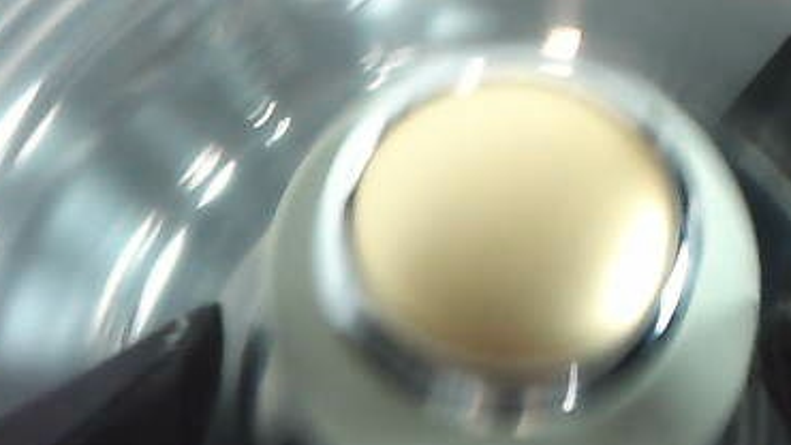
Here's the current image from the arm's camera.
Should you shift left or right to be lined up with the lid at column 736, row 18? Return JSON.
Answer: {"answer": "right"}
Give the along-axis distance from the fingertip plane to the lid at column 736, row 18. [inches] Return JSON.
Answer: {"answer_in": 4.0}
